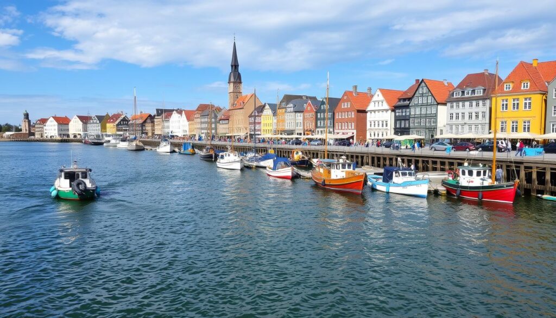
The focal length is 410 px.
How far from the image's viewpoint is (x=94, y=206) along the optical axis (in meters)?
33.6

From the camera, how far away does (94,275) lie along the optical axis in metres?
18.6

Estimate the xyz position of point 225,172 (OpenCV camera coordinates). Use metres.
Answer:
(-7.67, 1.99, 60.59)

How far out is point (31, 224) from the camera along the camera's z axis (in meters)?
27.5

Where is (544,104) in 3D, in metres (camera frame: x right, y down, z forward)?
(36.76, -7.48, 57.00)

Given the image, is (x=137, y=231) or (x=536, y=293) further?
(x=137, y=231)

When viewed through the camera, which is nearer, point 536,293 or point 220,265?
point 536,293

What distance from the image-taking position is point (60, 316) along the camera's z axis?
14984 mm

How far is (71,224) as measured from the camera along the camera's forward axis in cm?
2767

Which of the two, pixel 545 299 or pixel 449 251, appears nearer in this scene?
pixel 545 299

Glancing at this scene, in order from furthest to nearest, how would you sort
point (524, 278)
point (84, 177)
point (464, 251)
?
point (84, 177) > point (464, 251) > point (524, 278)

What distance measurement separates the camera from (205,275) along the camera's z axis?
18625mm

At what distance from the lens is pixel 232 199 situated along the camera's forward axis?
3716 cm

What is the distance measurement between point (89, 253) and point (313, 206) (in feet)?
58.0

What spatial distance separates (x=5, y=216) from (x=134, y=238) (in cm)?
1282

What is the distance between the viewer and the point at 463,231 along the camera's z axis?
25.2 m

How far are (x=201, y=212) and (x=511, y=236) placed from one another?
20789 millimetres

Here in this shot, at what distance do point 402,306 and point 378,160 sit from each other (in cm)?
4272

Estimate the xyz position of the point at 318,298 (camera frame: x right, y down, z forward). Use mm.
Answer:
(1595, 5502, 16312)

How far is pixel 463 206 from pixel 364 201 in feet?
25.5

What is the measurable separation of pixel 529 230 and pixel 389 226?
8277 millimetres

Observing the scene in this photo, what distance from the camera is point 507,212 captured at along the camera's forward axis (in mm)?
30188

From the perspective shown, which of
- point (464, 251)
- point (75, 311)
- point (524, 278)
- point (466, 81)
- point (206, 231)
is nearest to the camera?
point (75, 311)
